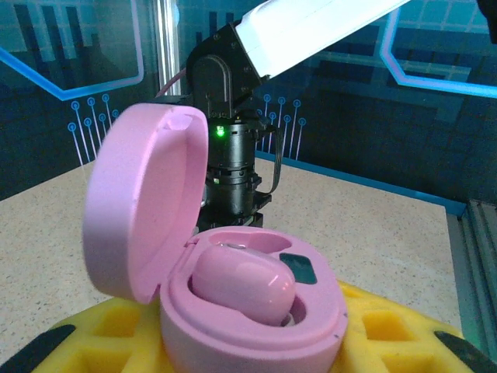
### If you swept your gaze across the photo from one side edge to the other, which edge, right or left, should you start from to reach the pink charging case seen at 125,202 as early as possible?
left

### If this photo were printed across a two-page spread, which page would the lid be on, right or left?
left

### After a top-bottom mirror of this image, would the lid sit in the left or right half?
left

